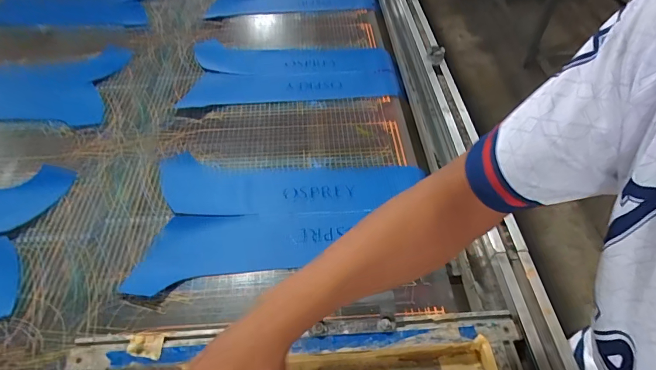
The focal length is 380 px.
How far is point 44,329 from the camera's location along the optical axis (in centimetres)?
50.5

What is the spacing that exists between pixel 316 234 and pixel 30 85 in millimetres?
727

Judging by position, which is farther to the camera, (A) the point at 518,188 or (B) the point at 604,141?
(A) the point at 518,188

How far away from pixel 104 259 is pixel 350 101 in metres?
0.515

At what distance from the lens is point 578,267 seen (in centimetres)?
126.6

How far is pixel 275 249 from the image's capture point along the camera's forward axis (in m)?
0.573

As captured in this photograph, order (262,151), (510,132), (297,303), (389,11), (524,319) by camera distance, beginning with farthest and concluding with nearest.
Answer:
(389,11)
(262,151)
(524,319)
(297,303)
(510,132)

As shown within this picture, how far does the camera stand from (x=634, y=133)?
0.756ft

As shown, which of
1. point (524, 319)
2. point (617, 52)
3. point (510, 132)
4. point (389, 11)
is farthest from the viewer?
point (389, 11)

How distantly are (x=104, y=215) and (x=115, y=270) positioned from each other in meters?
0.113

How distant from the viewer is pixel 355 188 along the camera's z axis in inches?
25.41

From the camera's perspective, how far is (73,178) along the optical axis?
661 millimetres

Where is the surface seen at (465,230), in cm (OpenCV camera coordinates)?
(12.5, 4.1, 34.5)

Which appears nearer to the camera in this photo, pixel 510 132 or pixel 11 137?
pixel 510 132

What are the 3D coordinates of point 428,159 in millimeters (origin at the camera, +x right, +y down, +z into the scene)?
(186, -47, 703)

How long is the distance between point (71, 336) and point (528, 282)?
62.2 cm

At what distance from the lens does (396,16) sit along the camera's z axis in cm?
94.4

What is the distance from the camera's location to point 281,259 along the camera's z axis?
56.9 cm

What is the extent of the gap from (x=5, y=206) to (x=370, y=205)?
59.9cm

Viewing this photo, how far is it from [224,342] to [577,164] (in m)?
0.310

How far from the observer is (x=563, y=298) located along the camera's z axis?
1224 mm

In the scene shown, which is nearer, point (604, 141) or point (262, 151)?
point (604, 141)

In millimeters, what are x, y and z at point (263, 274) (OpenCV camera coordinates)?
(-92, 129, 549)
